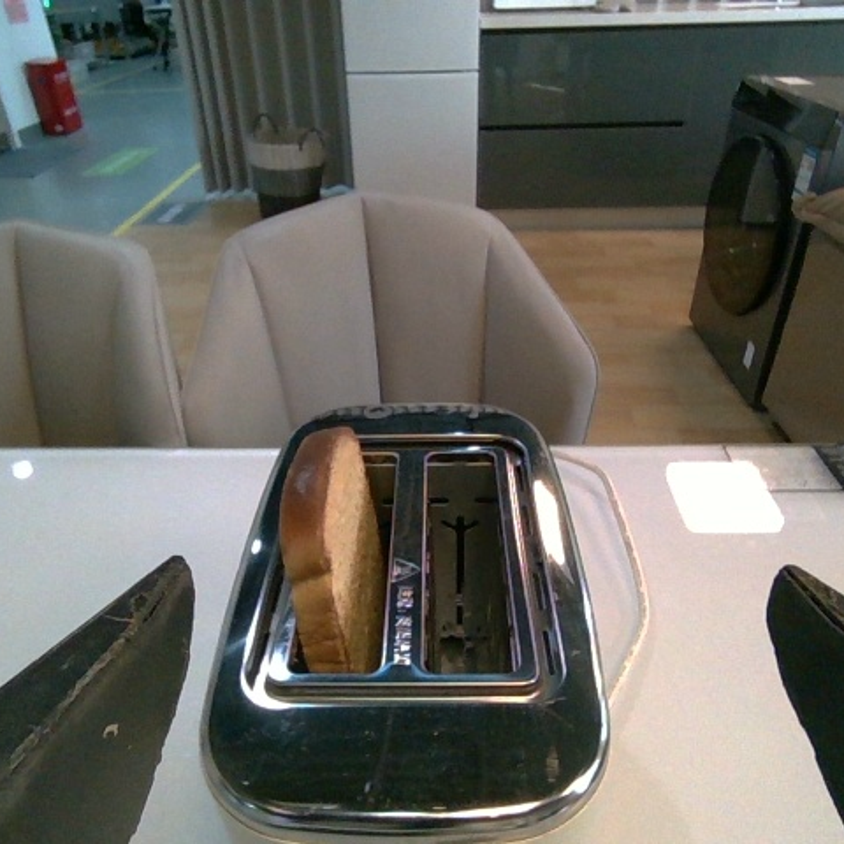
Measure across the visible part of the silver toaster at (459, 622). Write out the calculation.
Real size: about 15.2 cm
Edges: (225, 622), (593, 622)
Apparent size = 593 - 225 = 368 px
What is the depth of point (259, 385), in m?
0.835
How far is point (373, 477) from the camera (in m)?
0.386
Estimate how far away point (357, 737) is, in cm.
24.1
